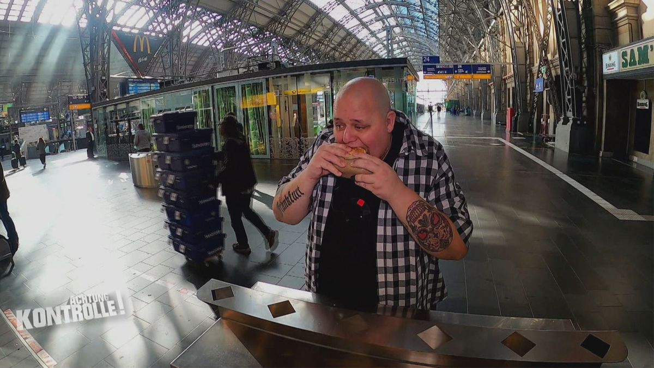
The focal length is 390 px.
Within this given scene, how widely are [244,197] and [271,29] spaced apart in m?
37.9

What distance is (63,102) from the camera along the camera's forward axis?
46.1 meters

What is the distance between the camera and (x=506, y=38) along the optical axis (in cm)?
2642

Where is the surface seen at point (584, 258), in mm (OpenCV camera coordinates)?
(3217, 933, 4855)

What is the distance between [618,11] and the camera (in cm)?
1170

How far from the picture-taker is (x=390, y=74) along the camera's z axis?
502 inches

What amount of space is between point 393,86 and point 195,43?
3595 cm

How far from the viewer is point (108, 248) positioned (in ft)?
19.6

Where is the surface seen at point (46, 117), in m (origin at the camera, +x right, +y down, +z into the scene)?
(-28.70, -6.81, 39.78)

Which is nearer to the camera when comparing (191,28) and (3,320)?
(3,320)

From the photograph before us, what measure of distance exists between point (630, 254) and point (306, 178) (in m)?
5.31

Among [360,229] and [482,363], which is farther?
[360,229]

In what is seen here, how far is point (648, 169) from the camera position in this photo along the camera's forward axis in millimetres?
10484

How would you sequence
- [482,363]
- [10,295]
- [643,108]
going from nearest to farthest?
[482,363] → [10,295] → [643,108]

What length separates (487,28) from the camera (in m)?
28.5

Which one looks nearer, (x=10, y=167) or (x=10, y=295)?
(x=10, y=295)

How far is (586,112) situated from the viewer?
1338 cm

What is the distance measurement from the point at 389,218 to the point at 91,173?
54.4 ft

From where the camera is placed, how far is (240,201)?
5465mm

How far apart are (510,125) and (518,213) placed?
19166 mm

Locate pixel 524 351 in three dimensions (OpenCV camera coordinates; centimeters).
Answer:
(53, 45, 104)

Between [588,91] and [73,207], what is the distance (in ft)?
52.0

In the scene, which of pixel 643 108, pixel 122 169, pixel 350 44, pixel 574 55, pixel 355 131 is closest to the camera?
pixel 355 131
